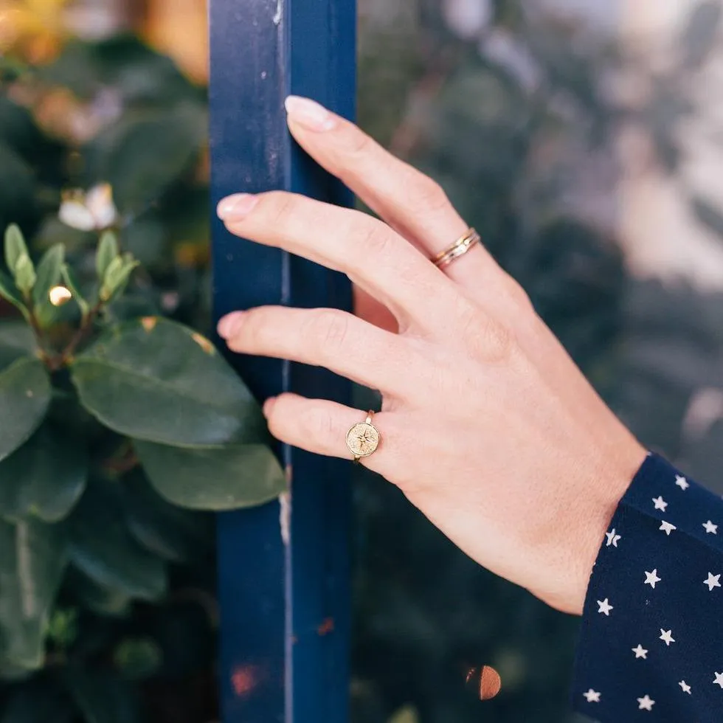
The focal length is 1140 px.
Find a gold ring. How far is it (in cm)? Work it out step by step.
Pixel: (457, 248)
Edge pixels: (434, 265), (477, 233)
Span in the image = √((477 − 434)² + (265 − 233)²) = 54 px
Real span ≈ 1.7 cm
Depth = focal length × real span ÷ span in the image = 1140 × 1.7 ÷ 54 = 35.9 cm
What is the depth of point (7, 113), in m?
0.47
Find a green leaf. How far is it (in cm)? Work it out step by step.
Pixel: (165, 386)
Edge pixels: (78, 355), (264, 422)
Span in the image = √((264 − 78)² + (422 − 355)²) = 198 px
Real span ≈ 6.0 cm
Depth = focal length × real span ÷ span in the image = 1140 × 6.0 ÷ 198 = 34.5 cm
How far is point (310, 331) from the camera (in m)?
0.34
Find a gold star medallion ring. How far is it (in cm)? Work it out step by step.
Pixel: (363, 438)
Edge pixels: (355, 461), (372, 412)
Span in the image = √((372 − 355)² + (461 − 412)²) = 52 px
Real span ≈ 1.6 cm
Depth = focal length × real span ÷ span in the image = 1140 × 1.6 ÷ 52 = 35.1 cm
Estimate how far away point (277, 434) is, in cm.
35.0
